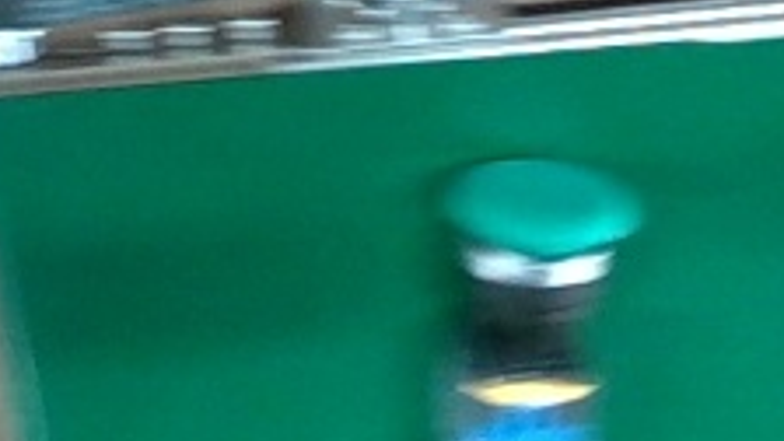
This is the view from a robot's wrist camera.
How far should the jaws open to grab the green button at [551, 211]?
0.9 in
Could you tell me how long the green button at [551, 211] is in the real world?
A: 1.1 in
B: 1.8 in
B
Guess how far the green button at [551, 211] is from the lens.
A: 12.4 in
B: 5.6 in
A
